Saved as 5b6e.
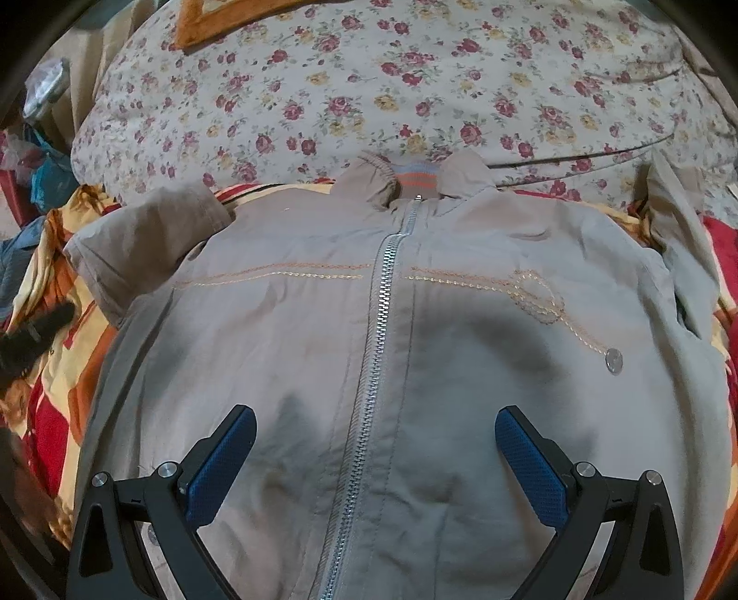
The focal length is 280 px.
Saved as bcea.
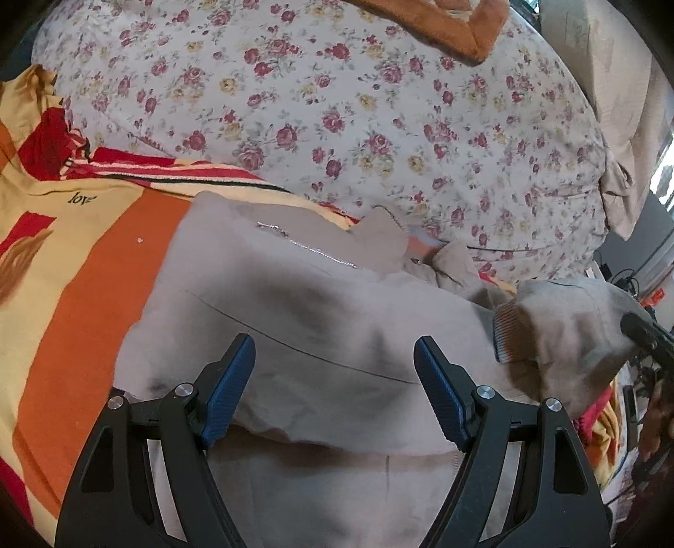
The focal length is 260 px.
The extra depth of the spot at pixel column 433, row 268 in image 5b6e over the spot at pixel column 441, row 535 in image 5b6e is 5.9 cm.
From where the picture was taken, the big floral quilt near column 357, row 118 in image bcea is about 27.7 cm away.
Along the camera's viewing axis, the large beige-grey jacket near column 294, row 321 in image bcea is 16.7 cm out.
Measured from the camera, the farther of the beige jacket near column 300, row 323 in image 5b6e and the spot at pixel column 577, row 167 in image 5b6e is the spot at pixel column 577, row 167 in image 5b6e.
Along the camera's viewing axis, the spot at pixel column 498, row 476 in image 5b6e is 10.3 cm out.
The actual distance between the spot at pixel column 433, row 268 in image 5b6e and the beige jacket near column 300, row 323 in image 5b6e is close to 8.1 cm.
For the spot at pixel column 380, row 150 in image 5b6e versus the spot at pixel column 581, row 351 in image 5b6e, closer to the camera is the spot at pixel column 581, row 351 in image 5b6e.
